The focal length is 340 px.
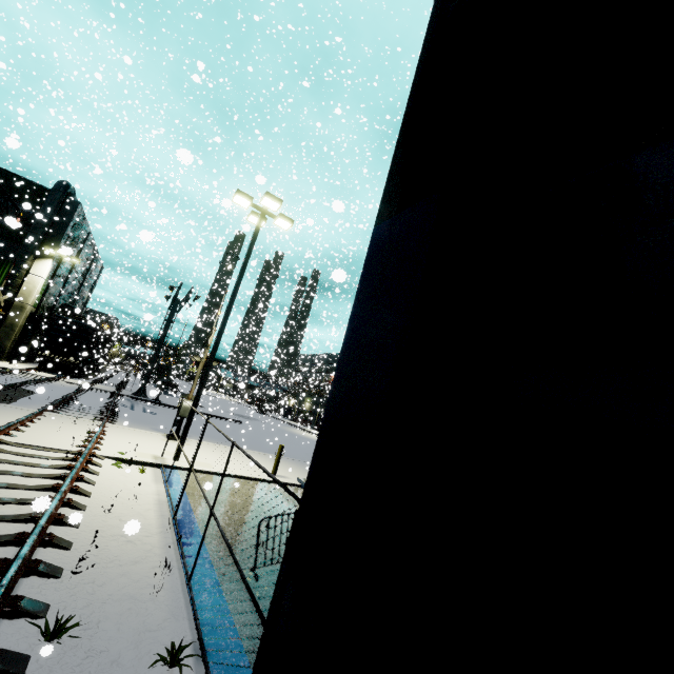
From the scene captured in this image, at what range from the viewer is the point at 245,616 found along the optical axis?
4.63 metres

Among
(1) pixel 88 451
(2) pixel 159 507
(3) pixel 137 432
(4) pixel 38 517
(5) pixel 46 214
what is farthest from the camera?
(5) pixel 46 214

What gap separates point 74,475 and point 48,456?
193 centimetres

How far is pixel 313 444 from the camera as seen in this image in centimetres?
3103

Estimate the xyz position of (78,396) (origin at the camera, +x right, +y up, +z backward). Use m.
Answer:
(-15.51, -3.57, -20.22)

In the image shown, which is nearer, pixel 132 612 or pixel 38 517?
pixel 132 612

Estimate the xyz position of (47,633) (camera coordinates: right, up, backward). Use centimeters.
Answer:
(-294, -302, -343)

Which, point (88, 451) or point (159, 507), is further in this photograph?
point (88, 451)

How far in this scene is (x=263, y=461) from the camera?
1527 cm

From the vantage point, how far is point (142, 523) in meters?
6.56

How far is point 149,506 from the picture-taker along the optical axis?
747cm

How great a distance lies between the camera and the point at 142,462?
1025 centimetres

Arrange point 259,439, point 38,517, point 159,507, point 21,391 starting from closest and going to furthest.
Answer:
1. point 38,517
2. point 159,507
3. point 21,391
4. point 259,439

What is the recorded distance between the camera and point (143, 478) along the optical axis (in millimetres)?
9164

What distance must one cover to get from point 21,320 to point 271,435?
22622 millimetres

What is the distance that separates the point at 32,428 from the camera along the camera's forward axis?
10.5 m

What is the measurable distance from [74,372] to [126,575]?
1255 inches

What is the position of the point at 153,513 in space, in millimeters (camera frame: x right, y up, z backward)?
(-3905, -3748, -7160)

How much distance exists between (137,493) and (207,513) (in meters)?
1.78

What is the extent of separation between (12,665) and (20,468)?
6064 millimetres

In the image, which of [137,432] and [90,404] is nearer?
[137,432]

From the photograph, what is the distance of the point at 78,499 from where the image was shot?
21.6ft

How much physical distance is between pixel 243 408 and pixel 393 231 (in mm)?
63403
